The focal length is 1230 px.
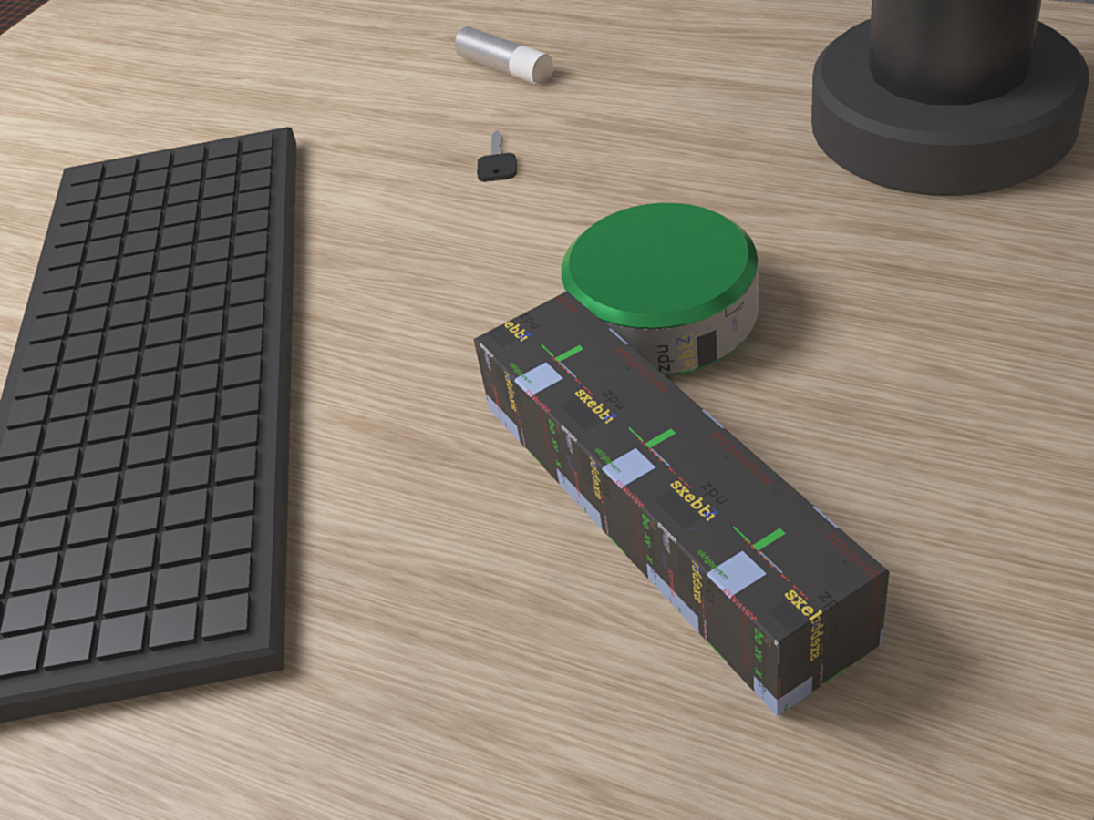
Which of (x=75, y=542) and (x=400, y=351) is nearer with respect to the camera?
(x=75, y=542)

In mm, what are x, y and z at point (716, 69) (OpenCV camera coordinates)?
(96, -194, 697)

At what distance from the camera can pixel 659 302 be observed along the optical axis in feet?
1.655

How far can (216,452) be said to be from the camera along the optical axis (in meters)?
0.505

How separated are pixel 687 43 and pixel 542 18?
101 mm

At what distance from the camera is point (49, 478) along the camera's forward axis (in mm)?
502

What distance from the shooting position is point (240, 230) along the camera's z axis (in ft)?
2.012

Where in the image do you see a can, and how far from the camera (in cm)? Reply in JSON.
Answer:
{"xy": [668, 281], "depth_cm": 51.3}

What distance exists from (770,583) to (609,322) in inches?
6.12

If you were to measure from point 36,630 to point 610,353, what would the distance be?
0.237m

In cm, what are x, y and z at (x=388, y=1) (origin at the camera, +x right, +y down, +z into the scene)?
(-10.5, -27.1, 81.2)

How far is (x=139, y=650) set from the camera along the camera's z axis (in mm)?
435

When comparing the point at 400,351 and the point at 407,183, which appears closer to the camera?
the point at 400,351

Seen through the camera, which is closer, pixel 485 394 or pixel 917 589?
pixel 917 589

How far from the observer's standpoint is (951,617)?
16.57 inches

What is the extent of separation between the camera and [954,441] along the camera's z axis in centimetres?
47.7

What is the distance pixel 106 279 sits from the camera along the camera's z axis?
0.598 meters

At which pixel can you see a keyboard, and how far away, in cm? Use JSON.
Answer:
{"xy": [150, 430], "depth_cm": 51.7}

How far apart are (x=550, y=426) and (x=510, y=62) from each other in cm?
32.2
